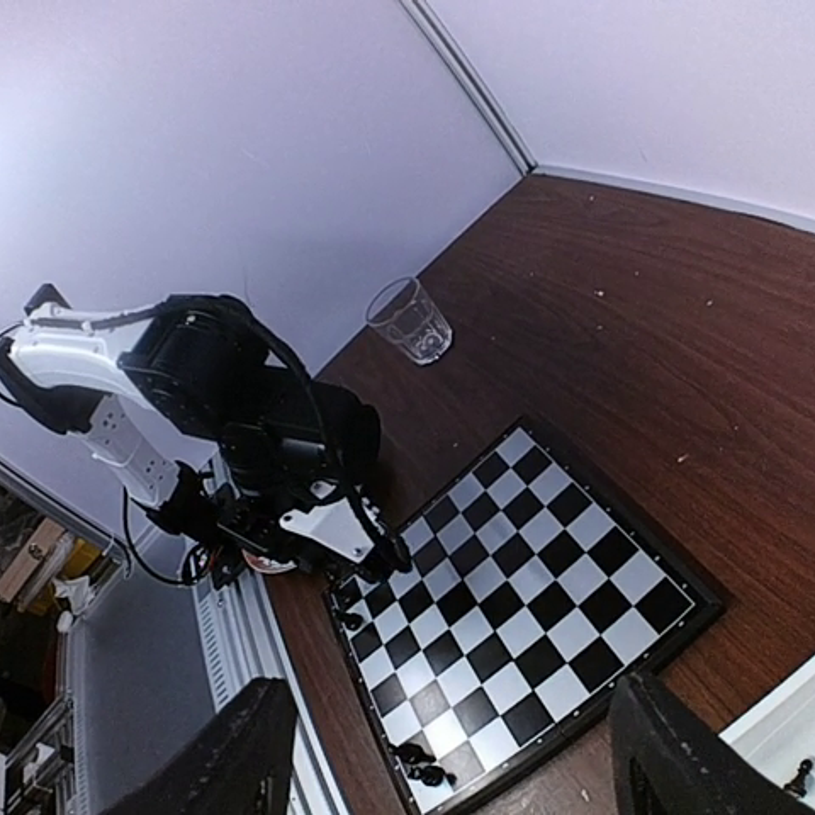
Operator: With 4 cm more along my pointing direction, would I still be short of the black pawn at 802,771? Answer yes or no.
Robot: yes
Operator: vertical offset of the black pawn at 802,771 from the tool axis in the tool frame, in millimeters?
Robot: down 214
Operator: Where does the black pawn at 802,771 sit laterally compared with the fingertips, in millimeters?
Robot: right 211
